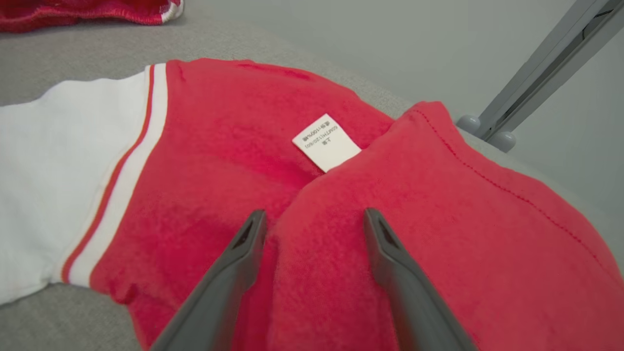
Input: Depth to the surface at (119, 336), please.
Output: 9.5 cm
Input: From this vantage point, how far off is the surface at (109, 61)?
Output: 19.2 cm
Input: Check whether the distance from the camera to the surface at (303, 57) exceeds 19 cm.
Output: yes
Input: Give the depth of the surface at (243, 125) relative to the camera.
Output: 15.4 cm
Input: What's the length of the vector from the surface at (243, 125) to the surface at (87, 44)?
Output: 18.4 cm
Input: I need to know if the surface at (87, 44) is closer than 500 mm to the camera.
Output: yes
